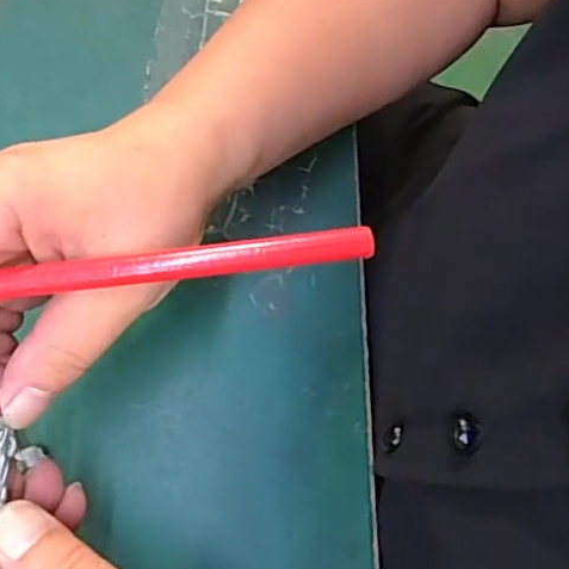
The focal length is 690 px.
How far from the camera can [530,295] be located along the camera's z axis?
0.678ft

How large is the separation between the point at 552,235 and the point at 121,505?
18.5 centimetres

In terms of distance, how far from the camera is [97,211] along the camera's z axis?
0.198 meters

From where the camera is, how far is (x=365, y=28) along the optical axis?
0.265 meters

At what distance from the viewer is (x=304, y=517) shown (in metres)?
0.279

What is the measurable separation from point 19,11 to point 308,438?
243mm

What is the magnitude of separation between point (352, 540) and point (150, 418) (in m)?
0.090

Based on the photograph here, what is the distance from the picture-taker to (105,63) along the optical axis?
12.58 inches

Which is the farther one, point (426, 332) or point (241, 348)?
point (241, 348)

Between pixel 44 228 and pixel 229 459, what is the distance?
129mm

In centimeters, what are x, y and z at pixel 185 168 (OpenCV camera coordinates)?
(-3.2, -3.8, 21.9)

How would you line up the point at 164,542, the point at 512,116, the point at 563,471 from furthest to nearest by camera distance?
the point at 164,542 → the point at 512,116 → the point at 563,471

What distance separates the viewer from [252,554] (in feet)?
0.901

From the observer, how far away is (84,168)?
0.654ft

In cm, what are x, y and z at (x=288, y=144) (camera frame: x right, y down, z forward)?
(0.1, -5.5, 26.4)

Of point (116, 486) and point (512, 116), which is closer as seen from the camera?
point (512, 116)

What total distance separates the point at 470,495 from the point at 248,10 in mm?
189

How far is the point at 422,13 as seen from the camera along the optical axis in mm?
273

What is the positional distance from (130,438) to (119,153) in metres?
0.124

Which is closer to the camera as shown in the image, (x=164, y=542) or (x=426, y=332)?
(x=426, y=332)

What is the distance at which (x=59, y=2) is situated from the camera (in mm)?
324

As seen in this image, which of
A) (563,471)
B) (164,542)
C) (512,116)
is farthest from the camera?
(164,542)

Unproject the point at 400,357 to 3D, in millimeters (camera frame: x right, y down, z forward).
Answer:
(42, 25, 263)
